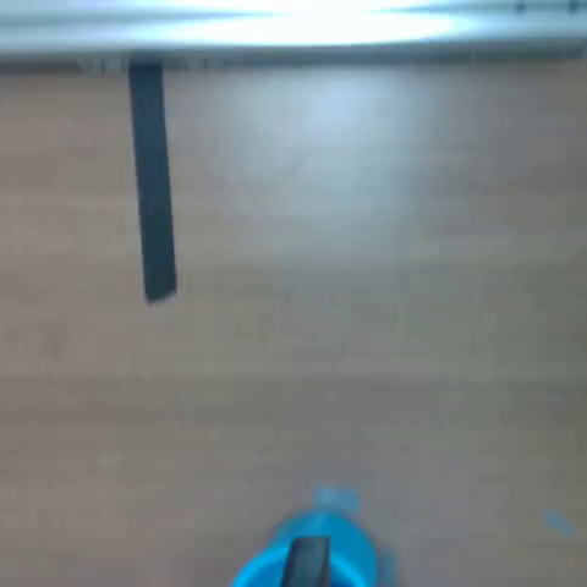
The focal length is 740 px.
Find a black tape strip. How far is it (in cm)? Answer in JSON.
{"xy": [153, 184], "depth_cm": 52.4}
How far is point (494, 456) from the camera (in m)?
0.53
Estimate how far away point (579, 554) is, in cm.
54.0
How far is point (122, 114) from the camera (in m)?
0.52
